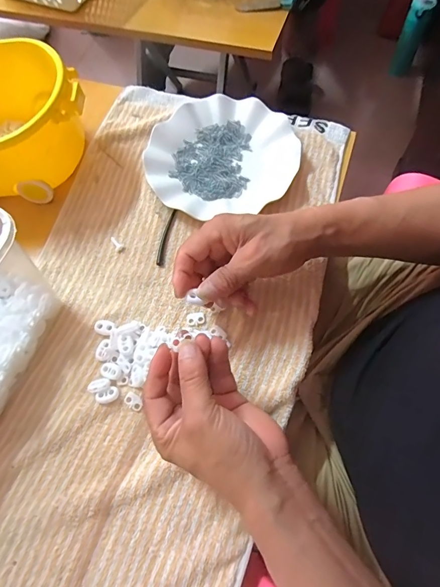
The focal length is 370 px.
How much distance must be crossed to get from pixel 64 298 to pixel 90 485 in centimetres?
19.1

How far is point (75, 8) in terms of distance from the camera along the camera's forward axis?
61.5 cm

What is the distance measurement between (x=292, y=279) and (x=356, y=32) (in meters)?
1.328

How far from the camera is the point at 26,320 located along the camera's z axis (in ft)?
1.141

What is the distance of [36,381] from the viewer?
1.246 feet

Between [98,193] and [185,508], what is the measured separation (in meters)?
0.364

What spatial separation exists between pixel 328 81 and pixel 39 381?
48.59 inches

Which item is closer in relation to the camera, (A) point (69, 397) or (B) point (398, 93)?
(A) point (69, 397)

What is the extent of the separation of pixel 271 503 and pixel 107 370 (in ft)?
0.648

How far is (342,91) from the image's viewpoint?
3.875ft

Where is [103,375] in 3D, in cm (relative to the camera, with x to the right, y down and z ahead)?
(-11.4, 8.0, 36.1)

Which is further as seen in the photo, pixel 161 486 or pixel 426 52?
pixel 426 52

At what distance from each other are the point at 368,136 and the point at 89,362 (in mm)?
1189

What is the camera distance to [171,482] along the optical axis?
0.326 metres

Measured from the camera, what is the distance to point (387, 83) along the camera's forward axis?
113.5 cm

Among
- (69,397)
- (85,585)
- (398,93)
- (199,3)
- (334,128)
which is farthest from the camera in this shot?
(398,93)

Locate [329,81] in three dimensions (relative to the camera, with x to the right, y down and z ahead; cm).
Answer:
(35.1, -68.0, 117.7)

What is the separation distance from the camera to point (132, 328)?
14.77 inches

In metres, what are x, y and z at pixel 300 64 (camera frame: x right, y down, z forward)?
(0.260, -0.738, 1.182)

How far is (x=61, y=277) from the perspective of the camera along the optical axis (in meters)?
0.416

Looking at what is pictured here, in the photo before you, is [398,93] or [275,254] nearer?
[275,254]

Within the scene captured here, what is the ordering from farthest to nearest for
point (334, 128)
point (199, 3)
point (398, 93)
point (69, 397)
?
point (398, 93) → point (199, 3) → point (334, 128) → point (69, 397)

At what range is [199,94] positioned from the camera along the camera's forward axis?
1.250m
